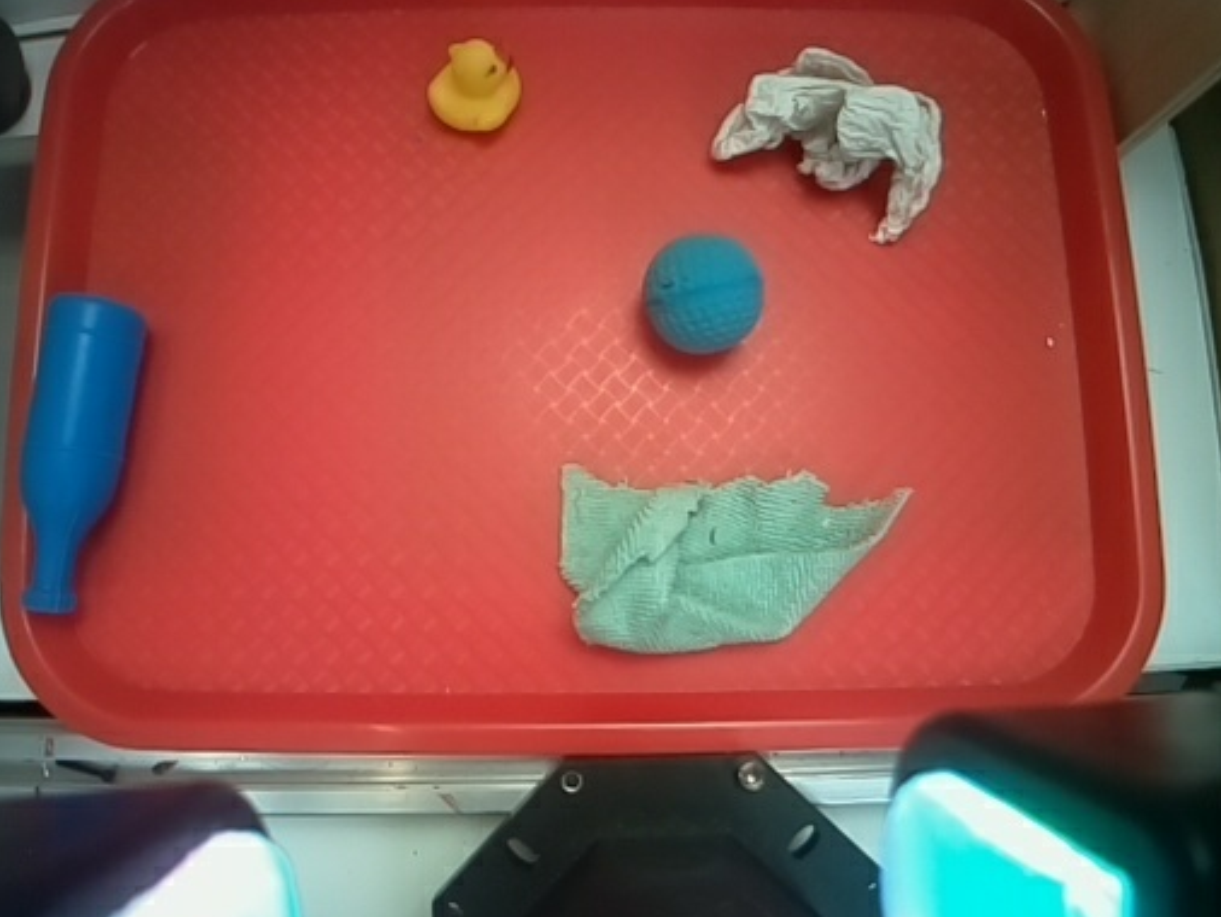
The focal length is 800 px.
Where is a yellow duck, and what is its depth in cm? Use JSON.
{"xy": [474, 88], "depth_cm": 29.2}
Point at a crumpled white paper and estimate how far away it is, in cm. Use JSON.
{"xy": [836, 129], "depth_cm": 28.9}
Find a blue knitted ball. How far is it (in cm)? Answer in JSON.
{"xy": [703, 295], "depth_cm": 27.1}
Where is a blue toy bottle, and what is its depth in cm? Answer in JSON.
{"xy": [78, 440], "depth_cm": 26.8}
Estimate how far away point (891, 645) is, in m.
0.29
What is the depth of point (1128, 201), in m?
0.32
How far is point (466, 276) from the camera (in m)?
0.30
